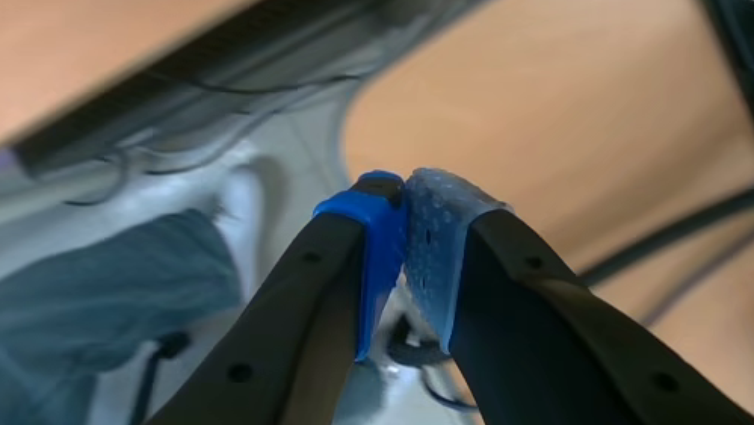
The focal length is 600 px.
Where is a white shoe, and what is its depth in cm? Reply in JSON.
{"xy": [236, 218], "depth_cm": 106.1}
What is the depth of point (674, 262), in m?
0.376
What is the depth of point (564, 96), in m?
0.366
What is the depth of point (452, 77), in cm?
37.1
